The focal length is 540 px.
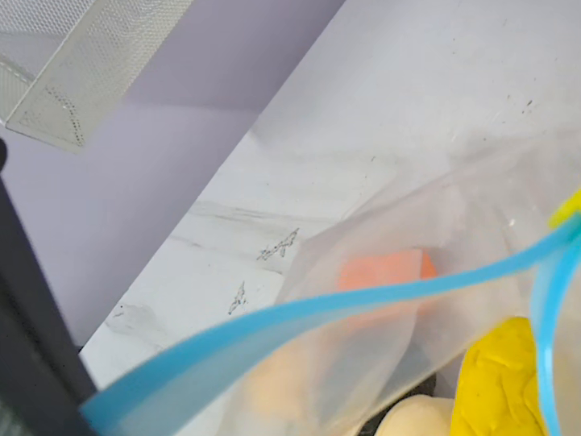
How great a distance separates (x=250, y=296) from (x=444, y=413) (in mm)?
260

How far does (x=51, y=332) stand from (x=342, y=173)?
369 millimetres

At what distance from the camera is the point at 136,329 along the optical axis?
57.5cm

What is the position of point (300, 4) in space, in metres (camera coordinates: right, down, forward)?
(0.018, -0.203, 0.595)

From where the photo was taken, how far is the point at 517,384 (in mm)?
170

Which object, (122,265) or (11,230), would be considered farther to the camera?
(122,265)

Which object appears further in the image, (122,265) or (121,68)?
(122,265)

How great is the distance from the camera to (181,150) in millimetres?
636

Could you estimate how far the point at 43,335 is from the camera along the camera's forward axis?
8.7 cm

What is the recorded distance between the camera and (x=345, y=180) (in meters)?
0.439

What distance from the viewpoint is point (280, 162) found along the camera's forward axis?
0.525 metres

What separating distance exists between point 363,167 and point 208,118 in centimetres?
24.9

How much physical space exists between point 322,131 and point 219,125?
173 millimetres

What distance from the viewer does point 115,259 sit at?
674mm

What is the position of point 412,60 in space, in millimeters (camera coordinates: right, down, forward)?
(104, -119, 450)

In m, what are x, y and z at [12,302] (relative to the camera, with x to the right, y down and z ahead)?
(-0.039, 0.012, 0.088)

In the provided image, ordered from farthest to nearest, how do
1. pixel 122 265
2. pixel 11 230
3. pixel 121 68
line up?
pixel 122 265 → pixel 121 68 → pixel 11 230

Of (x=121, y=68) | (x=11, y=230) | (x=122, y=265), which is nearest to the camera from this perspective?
(x=11, y=230)

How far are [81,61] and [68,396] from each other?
1.257 feet

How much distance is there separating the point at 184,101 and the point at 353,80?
201 millimetres

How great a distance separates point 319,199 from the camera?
0.453 meters

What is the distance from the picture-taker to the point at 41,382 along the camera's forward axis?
0.079 meters
